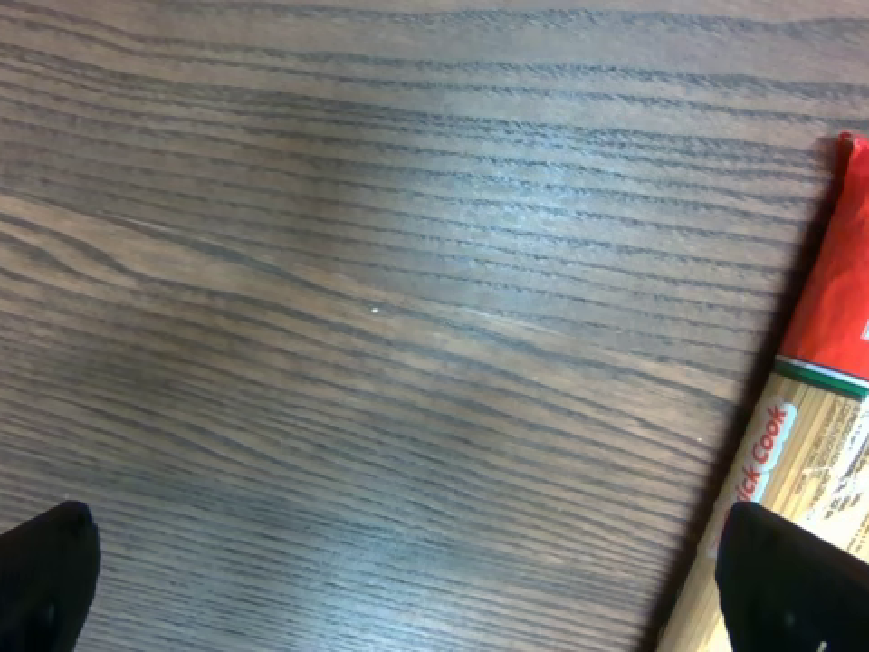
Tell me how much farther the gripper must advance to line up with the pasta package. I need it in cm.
Depth-wise, along the approach, the pasta package lies in front of the fingers by 6.3 cm.
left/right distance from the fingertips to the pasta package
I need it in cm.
With respect to the gripper tips, the lateral displacement of the pasta package is 13.1 cm to the right.
